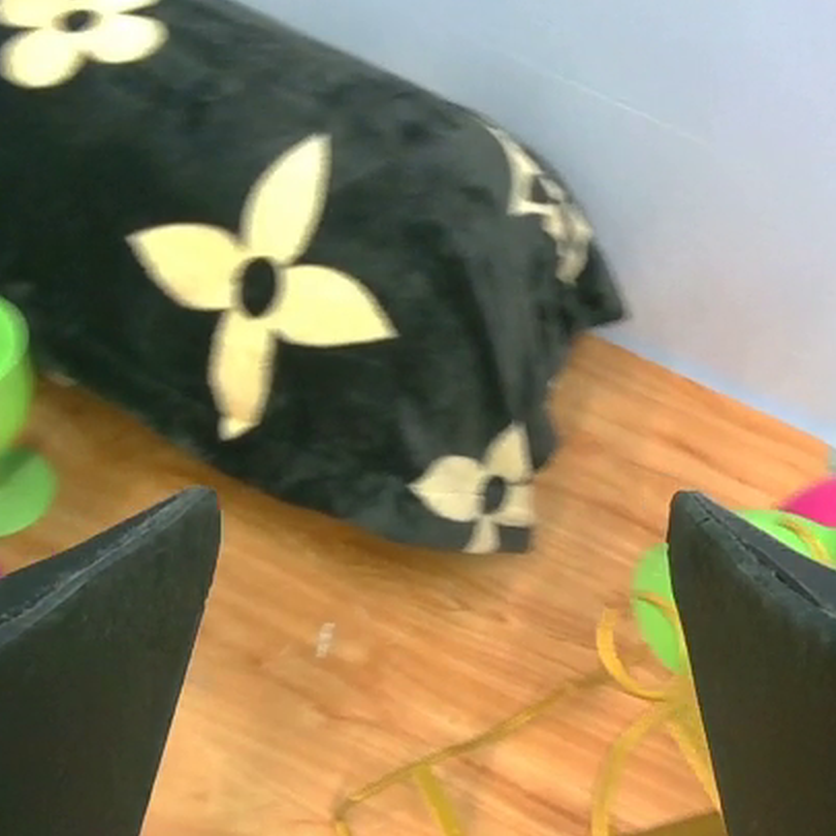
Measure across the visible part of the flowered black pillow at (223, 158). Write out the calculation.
Real span: about 28.6 cm
Edge pixels: (114, 399), (283, 27)
Span in pixels = sqrt((283 - 114)^2 + (399 - 27)^2) = 409 px
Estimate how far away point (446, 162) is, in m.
0.528
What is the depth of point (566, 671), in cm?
61.1
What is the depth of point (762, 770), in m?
0.101
